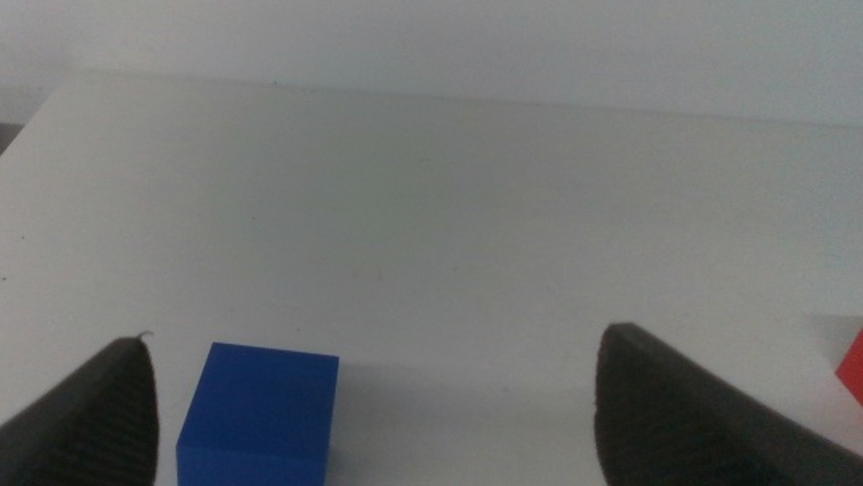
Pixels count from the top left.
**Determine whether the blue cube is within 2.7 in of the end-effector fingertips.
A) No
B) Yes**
A) No

